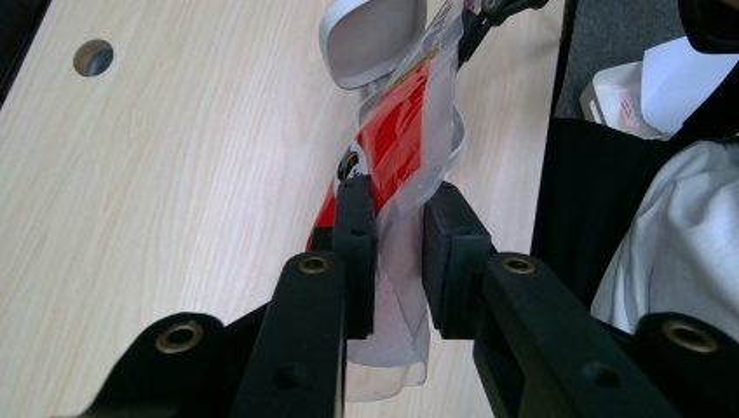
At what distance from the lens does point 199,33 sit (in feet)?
1.43

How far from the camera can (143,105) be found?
418 mm

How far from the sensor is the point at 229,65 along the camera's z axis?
423 mm

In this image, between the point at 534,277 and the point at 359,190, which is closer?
the point at 534,277

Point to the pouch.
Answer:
(401, 148)

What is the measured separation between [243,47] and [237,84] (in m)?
0.05

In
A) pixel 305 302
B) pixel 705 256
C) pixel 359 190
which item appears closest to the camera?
pixel 305 302

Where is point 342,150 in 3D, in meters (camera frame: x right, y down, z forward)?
(-0.027, -0.060, 0.389)

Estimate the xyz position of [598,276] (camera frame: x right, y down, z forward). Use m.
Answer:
(0.251, 0.073, 0.411)

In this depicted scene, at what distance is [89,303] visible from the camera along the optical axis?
0.37 meters

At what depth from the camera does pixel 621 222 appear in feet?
1.37

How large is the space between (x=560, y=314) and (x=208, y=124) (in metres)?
0.42

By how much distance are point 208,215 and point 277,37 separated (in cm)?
21.4

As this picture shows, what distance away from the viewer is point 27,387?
0.36 metres

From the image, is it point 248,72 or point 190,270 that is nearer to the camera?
point 190,270

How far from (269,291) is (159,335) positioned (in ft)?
1.03

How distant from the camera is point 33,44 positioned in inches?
17.57

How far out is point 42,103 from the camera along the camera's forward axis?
42.8 cm
